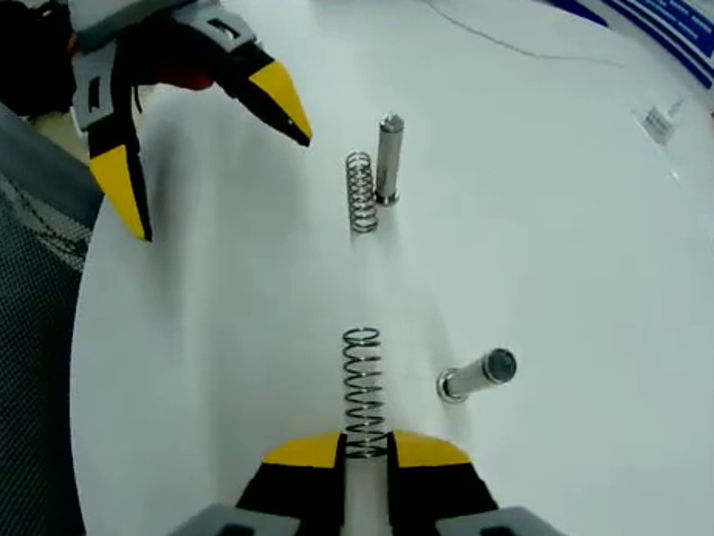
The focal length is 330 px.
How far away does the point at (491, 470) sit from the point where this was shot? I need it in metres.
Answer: 0.124 metres
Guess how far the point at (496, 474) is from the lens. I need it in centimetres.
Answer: 12.3 centimetres
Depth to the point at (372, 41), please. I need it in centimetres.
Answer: 30.1 centimetres
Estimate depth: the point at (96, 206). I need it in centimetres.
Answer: 20.8 centimetres
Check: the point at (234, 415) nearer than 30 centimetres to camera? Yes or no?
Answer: yes
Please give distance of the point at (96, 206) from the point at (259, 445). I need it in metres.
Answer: 0.234 metres
